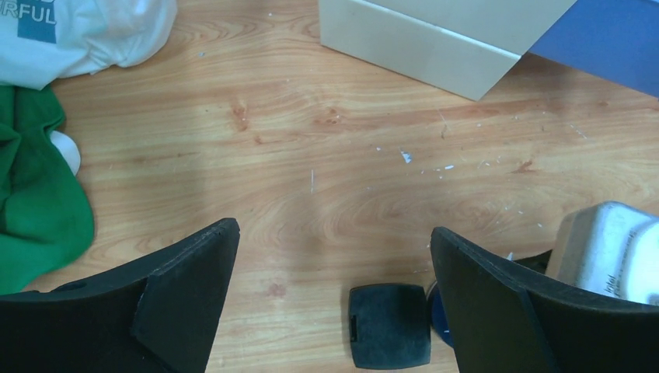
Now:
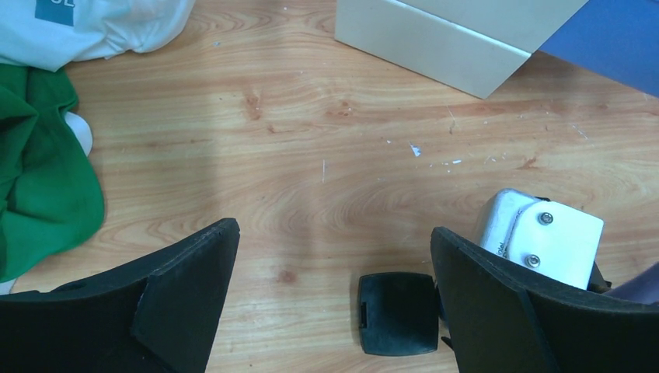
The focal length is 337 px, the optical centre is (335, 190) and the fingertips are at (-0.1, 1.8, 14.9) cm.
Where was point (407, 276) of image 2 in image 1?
[398, 287]
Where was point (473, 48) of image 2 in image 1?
[461, 51]
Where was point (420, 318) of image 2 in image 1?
[411, 330]
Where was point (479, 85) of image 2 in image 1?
[471, 87]
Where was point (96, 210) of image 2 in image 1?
[86, 227]
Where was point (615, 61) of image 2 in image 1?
[608, 61]
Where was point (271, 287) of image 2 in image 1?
[261, 301]
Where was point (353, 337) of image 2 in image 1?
[345, 350]
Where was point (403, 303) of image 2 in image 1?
[394, 316]
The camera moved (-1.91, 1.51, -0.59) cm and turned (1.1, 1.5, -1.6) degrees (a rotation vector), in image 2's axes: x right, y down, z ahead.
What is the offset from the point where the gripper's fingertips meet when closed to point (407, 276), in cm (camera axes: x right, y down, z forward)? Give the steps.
Same point in image 1: (398, 287)
Lens distortion: small
Corrected for the turn = (398, 287) rotated by (-1.1, -1.5, 1.6) degrees = (386, 295)
Parallax in x = 386 - 407 = -21 px
Pixels from centre = 386 - 335 = 51 px
Depth = (focal length * move right - pixels from centre * move ahead) / parallax = (337 * (-1.91) - 51 * (-0.59)) / (-21) = (-643.67 - (-30.09)) / (-21) = -613.58 / (-21) = 29.2 cm
Right of the camera = (x - centre x) * depth / focal length = (407 - 335) * 29.2 / 337 = 6.2 cm
Down from the camera = (y - centre y) * depth / focal length = (276 - 190) * 29.2 / 337 = 7.5 cm
Offset = (right, down, depth) - fingertips = (6.2, 7.5, 29.2) - (-0.1, 1.8, 14.9) = (6.3, 5.7, 14.3) cm
Between the fingers? no
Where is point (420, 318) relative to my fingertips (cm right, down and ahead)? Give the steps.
Same point in image 1: (411, 330)
Lens distortion: small
Corrected for the turn = (411, 330) rotated by (-1.1, -1.5, 1.6) degrees = (398, 339)
Parallax in x = 398 - 420 = -22 px
Pixels from centre = 398 - 335 = 63 px
Depth = (focal length * move right - pixels from centre * move ahead) / parallax = (337 * (-1.91) - 63 * (-0.59)) / (-22) = (-643.67 - (-37.17)) / (-22) = -606.5 / (-22) = 27.6 cm
Right of the camera = (x - centre x) * depth / focal length = (420 - 335) * 27.6 / 337 = 7.0 cm
Down from the camera = (y - centre y) * depth / focal length = (318 - 190) * 27.6 / 337 = 10.5 cm
Offset = (right, down, depth) - fingertips = (7.0, 10.5, 27.6) - (-0.1, 1.8, 14.9) = (7.1, 8.7, 12.7) cm
Between the fingers? no
